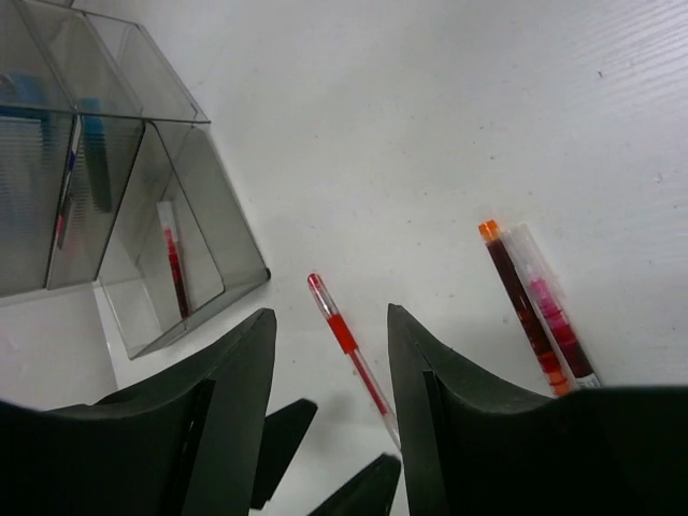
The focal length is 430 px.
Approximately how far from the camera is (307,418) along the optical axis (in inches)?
11.57

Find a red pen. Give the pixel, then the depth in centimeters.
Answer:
[173, 269], 46.1 centimeters

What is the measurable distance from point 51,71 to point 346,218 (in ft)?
0.866

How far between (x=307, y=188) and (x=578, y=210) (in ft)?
0.613

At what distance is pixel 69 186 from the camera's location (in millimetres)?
365

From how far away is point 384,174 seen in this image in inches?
10.84

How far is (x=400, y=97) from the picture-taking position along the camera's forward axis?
25.9 centimetres

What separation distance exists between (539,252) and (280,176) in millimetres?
205

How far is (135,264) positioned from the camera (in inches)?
20.21

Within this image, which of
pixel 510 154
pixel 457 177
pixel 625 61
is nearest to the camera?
pixel 625 61

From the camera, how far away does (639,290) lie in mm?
194

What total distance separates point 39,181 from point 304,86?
23.7 cm

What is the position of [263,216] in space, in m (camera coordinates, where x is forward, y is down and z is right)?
(0.362, -0.038, -0.070)

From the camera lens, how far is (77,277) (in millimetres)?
461

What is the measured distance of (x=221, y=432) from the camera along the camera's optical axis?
0.086 m

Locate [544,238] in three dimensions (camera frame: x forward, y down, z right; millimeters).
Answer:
(218, -12, 102)

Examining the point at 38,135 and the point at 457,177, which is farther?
the point at 38,135

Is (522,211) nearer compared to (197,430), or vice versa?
(197,430)
